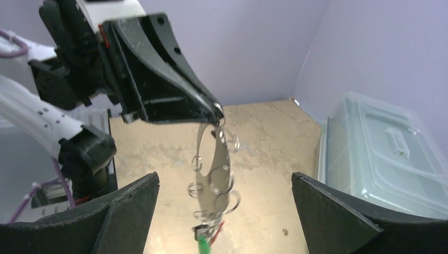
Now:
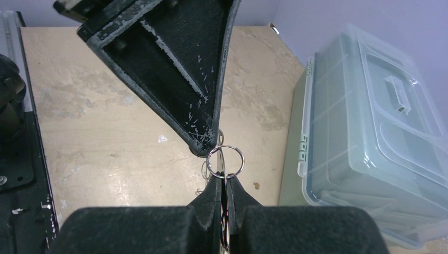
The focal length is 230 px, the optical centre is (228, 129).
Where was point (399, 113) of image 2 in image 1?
[400, 157]
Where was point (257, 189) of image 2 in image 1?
[286, 235]
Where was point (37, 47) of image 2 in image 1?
[118, 130]
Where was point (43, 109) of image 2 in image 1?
[120, 172]
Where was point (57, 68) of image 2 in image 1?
[130, 143]
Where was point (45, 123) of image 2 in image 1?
[121, 181]
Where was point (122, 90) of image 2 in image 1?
[173, 156]
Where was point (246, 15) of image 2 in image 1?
[269, 93]
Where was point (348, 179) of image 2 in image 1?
hidden
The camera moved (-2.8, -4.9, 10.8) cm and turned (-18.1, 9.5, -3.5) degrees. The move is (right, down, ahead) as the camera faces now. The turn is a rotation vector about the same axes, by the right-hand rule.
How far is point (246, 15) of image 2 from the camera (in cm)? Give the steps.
Match in image 1: (269, 93)
Lens distortion: small
Without the rotation = (269, 93) rotated by (18.1, -9.5, 3.5) degrees = (237, 15)
Shift in x = 237 − 246 = -9 px, too small to triangulate
Estimated depth ≈ 78.1 cm
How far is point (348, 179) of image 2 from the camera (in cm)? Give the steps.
Match in image 1: hidden, so can't triangulate
Estimated depth ≈ 29.5 cm
